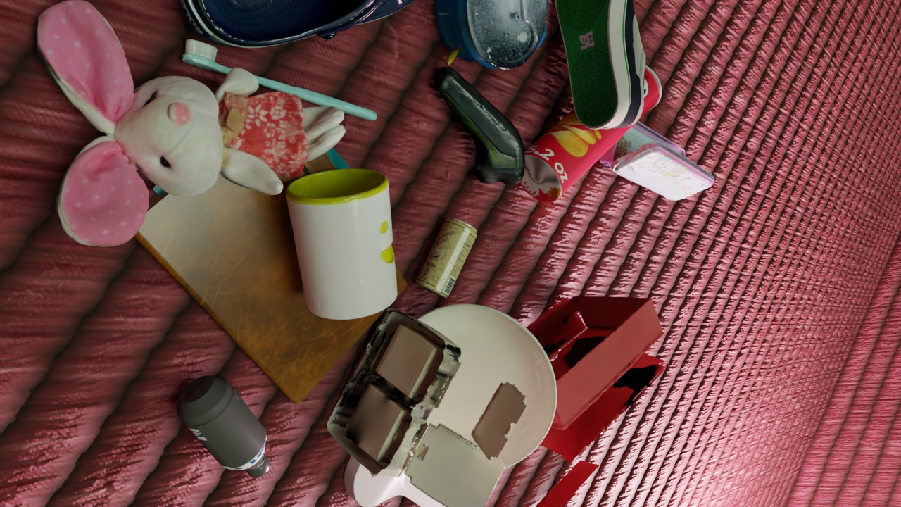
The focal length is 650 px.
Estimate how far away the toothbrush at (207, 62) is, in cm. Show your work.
Edge pixels: (183, 52), (376, 113)
Physical size parallel to the image plane ~ 16.5 cm
Apparent size = sqrt((376 - 183)**2 + (113 - 52)**2) = 202 px
Depth = focal length * physical size / apparent size = 650 * 16.5 / 202 = 53.1 cm
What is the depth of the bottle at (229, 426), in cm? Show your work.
Edge pixels: (188, 382), (266, 472)
Physical size parallel to the image plane ~ 10.1 cm
Apparent size = sqrt((266 - 188)**2 + (472 - 382)**2) = 119 px
Depth = focal length * physical size / apparent size = 650 * 10.1 / 119 = 55.2 cm
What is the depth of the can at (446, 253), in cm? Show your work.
Edge pixels: (465, 221), (431, 291)
Physical size parallel to the image plane ~ 8.3 cm
Apparent size = sqrt((465 - 431)**2 + (291 - 221)**2) = 78 px
Depth = focal length * physical size / apparent size = 650 * 8.3 / 78 = 69.2 cm
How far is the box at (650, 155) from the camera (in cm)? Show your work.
Edge pixels: (622, 136), (707, 189)
Physical size parallel to the image plane ~ 14.3 cm
Apparent size = sqrt((707 - 622)**2 + (189 - 136)**2) = 100 px
Depth = focal length * physical size / apparent size = 650 * 14.3 / 100 = 93.0 cm
